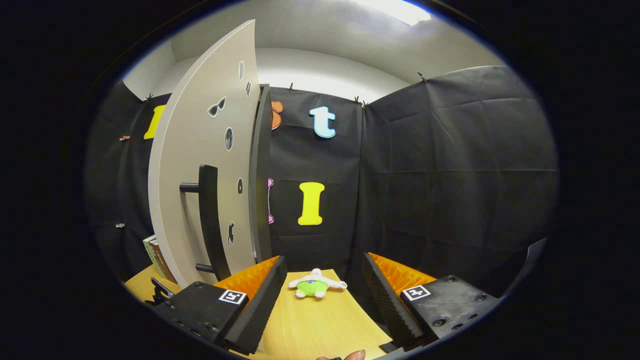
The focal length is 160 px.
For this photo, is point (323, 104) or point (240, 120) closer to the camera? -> point (240, 120)
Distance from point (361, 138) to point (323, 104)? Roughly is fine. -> about 37 cm
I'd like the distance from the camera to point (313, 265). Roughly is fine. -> about 94 cm
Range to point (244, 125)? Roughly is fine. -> about 29 cm
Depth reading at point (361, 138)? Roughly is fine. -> about 103 cm
